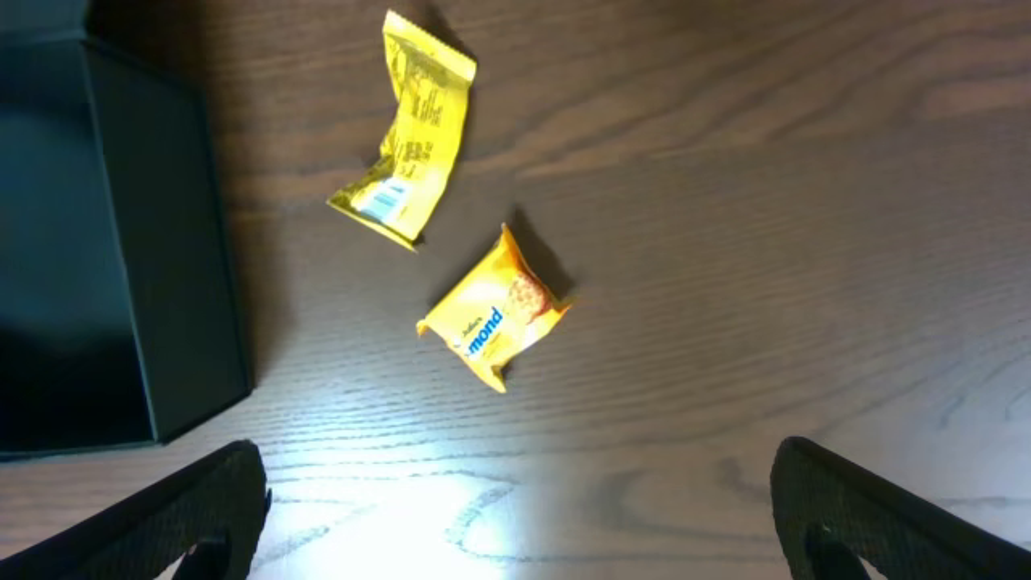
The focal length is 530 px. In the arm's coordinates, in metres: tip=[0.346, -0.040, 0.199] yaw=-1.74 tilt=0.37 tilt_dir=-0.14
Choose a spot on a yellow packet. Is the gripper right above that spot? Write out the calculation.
Yellow packet: pixel (392, 200)
Going straight down, the gripper lands at: (515, 331)
Gap right in the image: about -0.063 m
Gap up in the image: about 0.068 m
Image right, in the arm's axes = (cos(yaw), sin(yaw)) = (cos(-1.74), sin(-1.74)) = (-0.168, -0.986)
Image up, in the arm's axes = (-sin(yaw), cos(yaw)) = (0.986, -0.168)
Move = gap right * image right + gap up * image up = -0.063 * (-0.168, -0.986) + 0.068 * (0.986, -0.168) = (0.078, 0.051) m
Goal = tip + move = (0.346, -0.040) + (0.078, 0.051) = (0.424, 0.011) m
Length of the move = sqrt(0.078^2 + 0.051^2) = 0.093 m
Lined up (within 0.02 m)? 0.093 >= 0.02, so no
